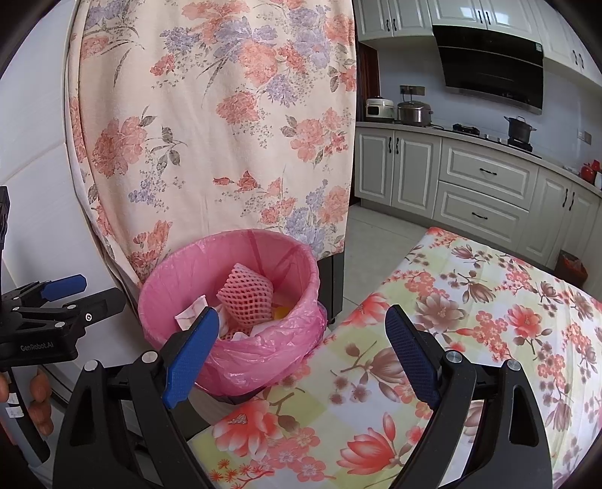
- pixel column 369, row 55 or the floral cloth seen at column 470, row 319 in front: The floral cloth seen at column 470, row 319
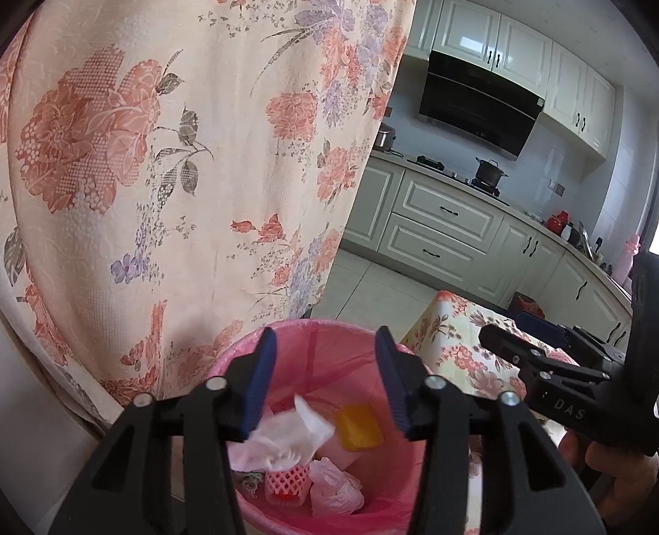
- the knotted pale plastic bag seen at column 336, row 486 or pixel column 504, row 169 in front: The knotted pale plastic bag seen at column 336, row 486
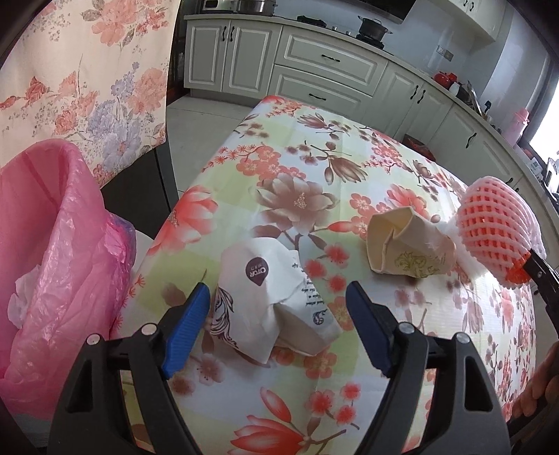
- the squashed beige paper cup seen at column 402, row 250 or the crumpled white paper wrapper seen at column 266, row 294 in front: The crumpled white paper wrapper
